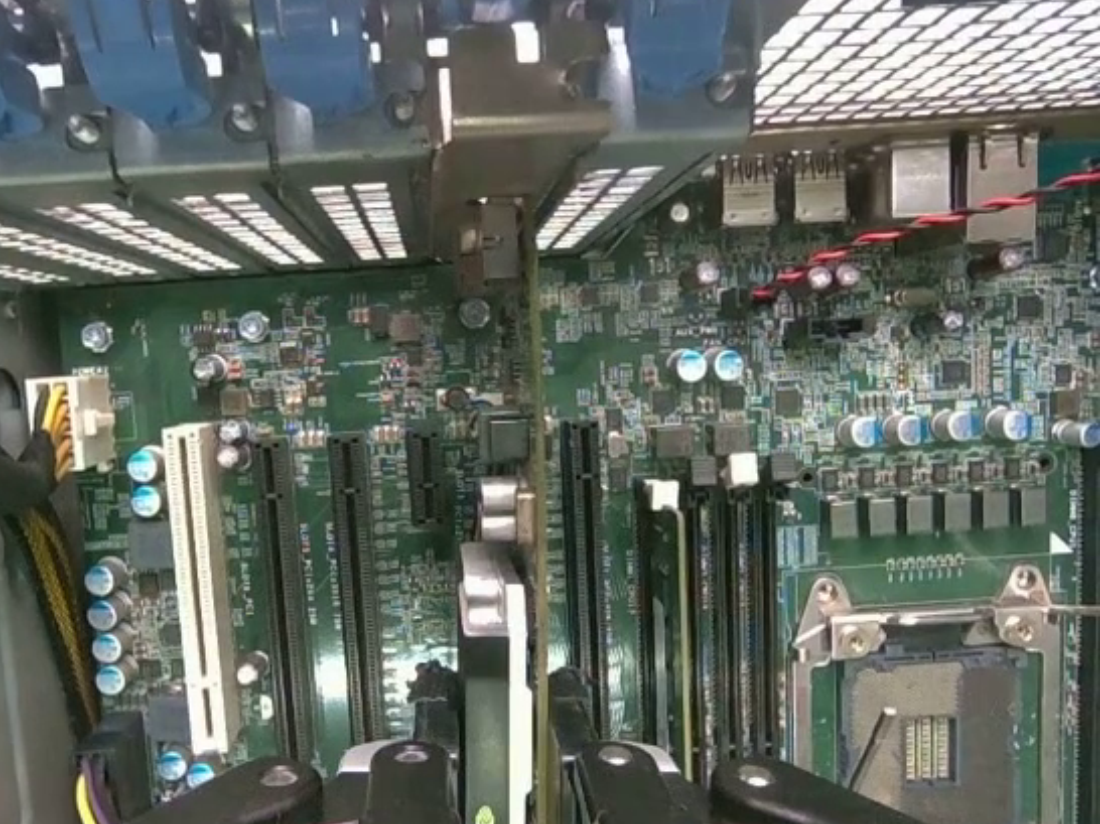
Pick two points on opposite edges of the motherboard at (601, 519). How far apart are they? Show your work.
True size ≈ 27.6 cm
Edge pixels: (80, 502), (1081, 535)
Size in the image = √((1081 − 80)² + (535 − 502)²) = 1002 px
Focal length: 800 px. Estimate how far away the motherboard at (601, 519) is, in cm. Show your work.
Depth = focal length × true size ÷ size in the image = 800 × 27.6 ÷ 1002 = 22.0 cm
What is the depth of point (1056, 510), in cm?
21.8
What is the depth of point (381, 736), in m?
0.22
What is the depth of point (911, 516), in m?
0.21
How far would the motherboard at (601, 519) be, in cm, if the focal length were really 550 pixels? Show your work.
Depth = focal length × true size ÷ size in the image = 550 × 27.6 ÷ 1002 = 15.1 cm
